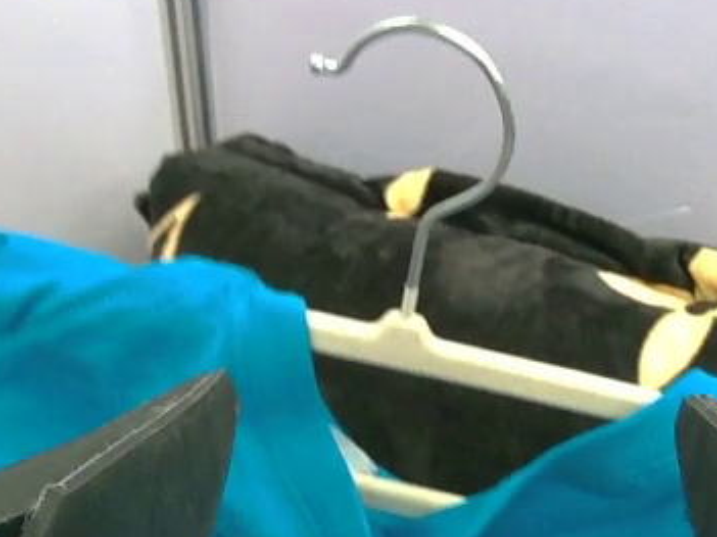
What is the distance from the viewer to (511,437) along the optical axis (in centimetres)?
46.4

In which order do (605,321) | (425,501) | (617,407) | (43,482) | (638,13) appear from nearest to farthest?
(43,482)
(617,407)
(425,501)
(605,321)
(638,13)

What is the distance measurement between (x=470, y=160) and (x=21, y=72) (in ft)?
1.177

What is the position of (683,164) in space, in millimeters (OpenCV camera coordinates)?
(243, -78, 576)

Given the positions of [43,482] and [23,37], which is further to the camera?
[23,37]

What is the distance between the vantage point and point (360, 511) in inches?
9.08

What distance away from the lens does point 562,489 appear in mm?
219

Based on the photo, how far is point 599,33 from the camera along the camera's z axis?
57.1 centimetres

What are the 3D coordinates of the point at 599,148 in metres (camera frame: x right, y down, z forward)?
(0.188, -0.094, 0.607)

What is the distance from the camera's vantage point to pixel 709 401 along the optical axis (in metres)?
0.129

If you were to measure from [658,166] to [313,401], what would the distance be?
448mm

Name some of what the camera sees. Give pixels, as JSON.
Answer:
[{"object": "hanger", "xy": [476, 362]}]

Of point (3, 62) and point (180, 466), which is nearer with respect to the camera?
point (180, 466)

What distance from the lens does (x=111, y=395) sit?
0.238 meters

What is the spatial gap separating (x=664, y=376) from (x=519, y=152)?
0.847 ft

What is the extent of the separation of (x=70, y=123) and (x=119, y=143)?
5.5cm

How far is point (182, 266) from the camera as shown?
0.236 m

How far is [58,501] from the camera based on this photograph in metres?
0.090
